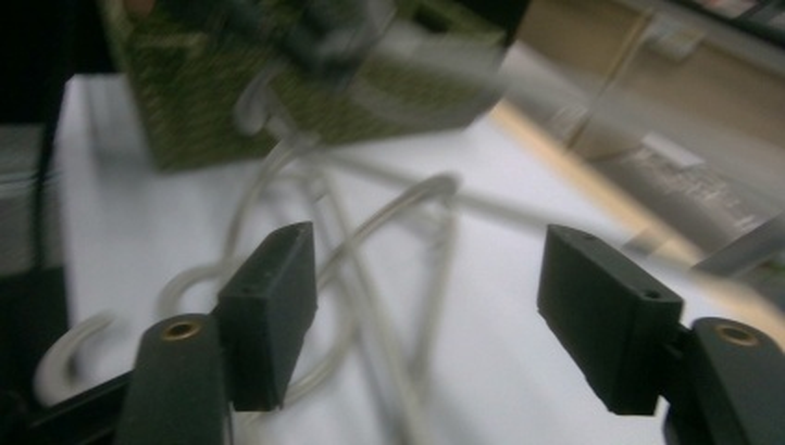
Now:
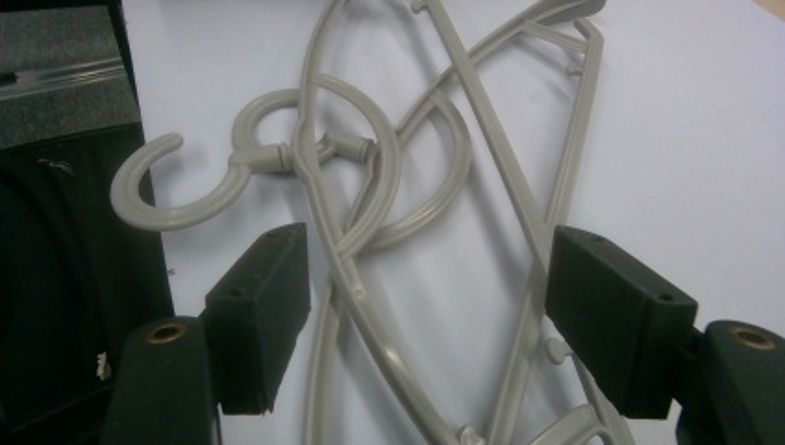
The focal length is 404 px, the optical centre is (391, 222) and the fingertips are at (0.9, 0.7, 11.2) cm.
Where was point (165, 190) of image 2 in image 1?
[92, 363]
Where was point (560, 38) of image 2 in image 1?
[428, 214]
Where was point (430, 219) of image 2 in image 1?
[325, 376]
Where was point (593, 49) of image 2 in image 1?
[453, 222]
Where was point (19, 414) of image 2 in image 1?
out of view
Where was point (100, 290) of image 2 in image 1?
out of view
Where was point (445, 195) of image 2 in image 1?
[336, 354]
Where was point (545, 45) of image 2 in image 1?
[415, 221]
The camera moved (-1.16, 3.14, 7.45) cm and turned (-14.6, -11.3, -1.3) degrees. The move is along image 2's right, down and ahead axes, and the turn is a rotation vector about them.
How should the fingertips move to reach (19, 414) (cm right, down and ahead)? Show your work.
Match in image 1: out of view, so can't triangulate
Estimated depth ≈ 18.2 cm
Right of the camera ≈ -16.9 cm
Down from the camera ≈ 8.7 cm
From the fingertips = (right, down, depth) - fingertips = (-16.9, 8.7, 18.2) - (0.9, 0.7, 11.2) = (-17.8, 8.0, 7.0) cm
Is that point where the fingertips would close? no
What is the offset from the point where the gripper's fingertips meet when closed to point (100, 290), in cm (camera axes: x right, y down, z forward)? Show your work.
Match in image 1: out of view, so can't triangulate
Estimated depth ≈ 23.1 cm
Right of the camera ≈ -16.8 cm
Down from the camera ≈ 3.9 cm
From the fingertips = (right, down, depth) - fingertips = (-16.8, 3.9, 23.1) - (0.9, 0.7, 11.2) = (-17.7, 3.2, 11.9) cm
Is that point where the fingertips would close? no
